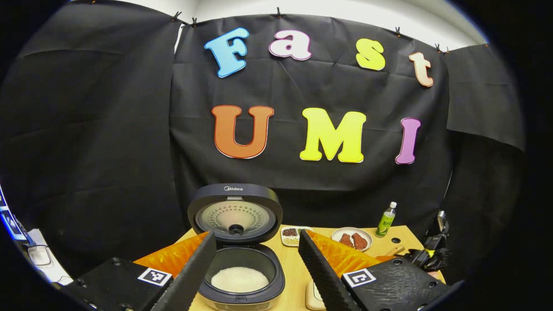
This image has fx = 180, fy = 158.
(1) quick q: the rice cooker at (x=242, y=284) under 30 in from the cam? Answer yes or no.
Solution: Yes.
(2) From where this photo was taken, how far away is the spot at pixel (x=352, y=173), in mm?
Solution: In this image, the depth of the spot at pixel (x=352, y=173) is roughly 847 mm.
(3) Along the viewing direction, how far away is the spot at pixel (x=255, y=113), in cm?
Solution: The distance between the lens and the spot at pixel (x=255, y=113) is 83.8 cm.
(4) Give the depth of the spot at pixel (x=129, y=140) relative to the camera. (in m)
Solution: The camera sees the spot at pixel (x=129, y=140) at a depth of 0.593 m.
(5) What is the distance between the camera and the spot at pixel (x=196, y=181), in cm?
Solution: The spot at pixel (x=196, y=181) sits 89.7 cm from the camera.
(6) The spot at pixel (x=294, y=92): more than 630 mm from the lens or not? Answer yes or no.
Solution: Yes.
